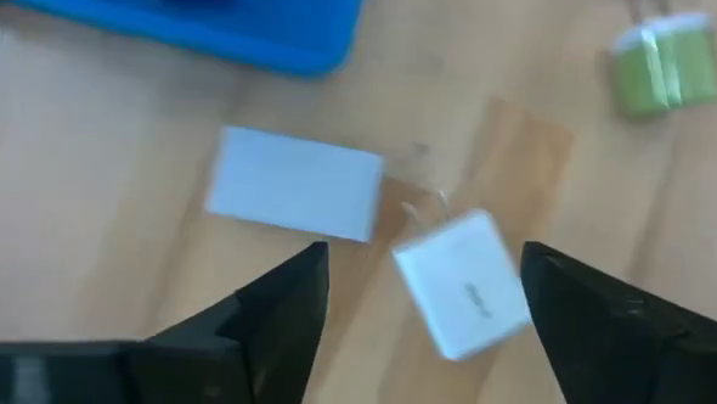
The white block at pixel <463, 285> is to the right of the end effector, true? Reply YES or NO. YES
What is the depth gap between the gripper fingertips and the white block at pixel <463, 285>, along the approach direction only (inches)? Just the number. 1.1
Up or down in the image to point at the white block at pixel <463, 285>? down
